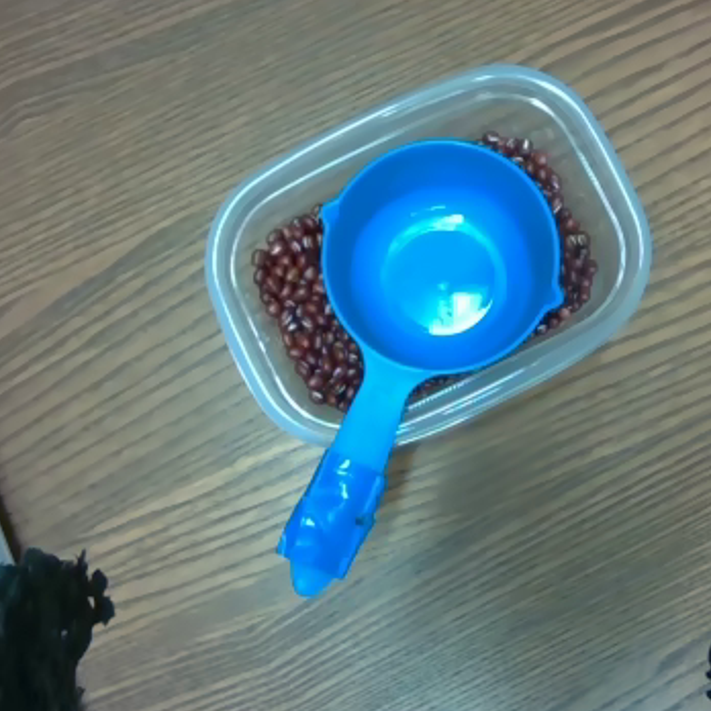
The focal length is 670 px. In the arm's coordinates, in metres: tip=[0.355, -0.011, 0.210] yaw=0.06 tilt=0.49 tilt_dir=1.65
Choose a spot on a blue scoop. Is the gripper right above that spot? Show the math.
Blue scoop: at (442, 252)
Where the gripper would land: (422, 456)
Gap right in the picture ≈ 0.008 m
Gap up in the picture ≈ 0.087 m
Picture right, in the arm's axes = (cos(yaw), sin(yaw)) = (cos(0.06), sin(0.06)) = (0.998, 0.060)
Picture up, in the arm's axes = (-sin(yaw), cos(yaw)) = (-0.060, 0.998)
Move = gap right × picture right + gap up × picture up = 0.008 × (0.998, 0.060) + 0.087 × (-0.060, 0.998) = (0.003, 0.087) m
Goal = tip + move = (0.355, -0.011) + (0.003, 0.087) = (0.358, 0.076) m
Length of the move = √(0.003² + 0.087²) = 0.087 m
Lined up (within 0.02 m)? 0.087 ≥ 0.02, so no
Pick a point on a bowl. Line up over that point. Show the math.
Bowl: at (509, 101)
Where the gripper would land: (422, 456)
Gap right in the picture ≈ 0.034 m
Gap up in the picture ≈ 0.143 m
Picture right, in the arm's axes = (cos(yaw), sin(yaw)) = (cos(0.06), sin(0.06)) = (0.998, 0.060)
Picture up, in the arm's axes = (-sin(yaw), cos(yaw)) = (-0.060, 0.998)
Move = gap right × picture right + gap up × picture up = 0.034 × (0.998, 0.060) + 0.143 × (-0.060, 0.998) = (0.025, 0.145) m
Goal = tip + move = (0.355, -0.011) + (0.025, 0.145) = (0.380, 0.134) m
Length of the move = √(0.025² + 0.145²) = 0.147 m
Lined up already (within 0.02 m)? 0.147 ≥ 0.02, so no
